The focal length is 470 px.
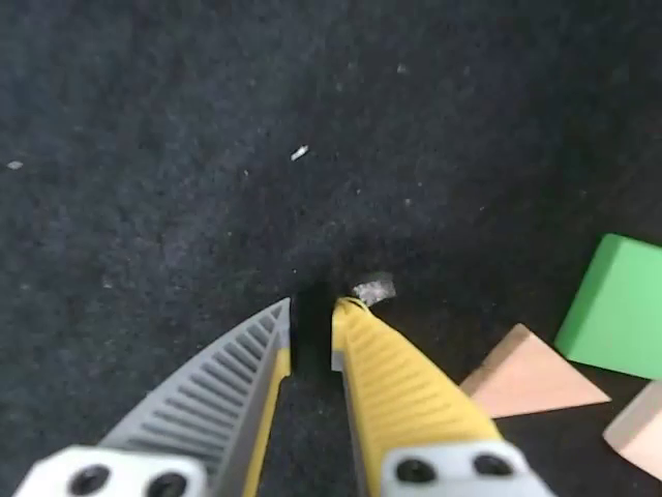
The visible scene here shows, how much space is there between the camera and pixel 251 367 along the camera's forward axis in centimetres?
10.2

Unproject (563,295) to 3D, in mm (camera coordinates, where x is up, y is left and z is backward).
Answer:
(-15, -67, -131)

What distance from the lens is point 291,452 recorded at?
14.1 cm

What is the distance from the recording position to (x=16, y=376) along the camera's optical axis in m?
0.130

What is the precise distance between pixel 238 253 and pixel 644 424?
5.01 inches

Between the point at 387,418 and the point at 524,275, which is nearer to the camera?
the point at 387,418

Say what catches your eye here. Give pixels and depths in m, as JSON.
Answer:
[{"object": "tan triangle", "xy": [528, 374], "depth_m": 0.130}]

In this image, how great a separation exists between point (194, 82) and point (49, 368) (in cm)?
8.7

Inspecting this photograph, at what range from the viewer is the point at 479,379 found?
133 mm

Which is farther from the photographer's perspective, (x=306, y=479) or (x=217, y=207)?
(x=306, y=479)

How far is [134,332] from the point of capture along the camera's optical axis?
5.02 inches

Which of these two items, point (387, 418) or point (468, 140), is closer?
point (387, 418)

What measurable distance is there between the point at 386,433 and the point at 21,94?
110 mm

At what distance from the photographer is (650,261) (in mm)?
121

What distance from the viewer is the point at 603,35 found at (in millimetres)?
112

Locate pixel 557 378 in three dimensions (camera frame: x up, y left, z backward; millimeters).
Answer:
(-38, -66, -131)

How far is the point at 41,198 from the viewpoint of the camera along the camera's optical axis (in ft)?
0.386

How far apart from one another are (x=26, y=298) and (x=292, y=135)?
0.082 meters
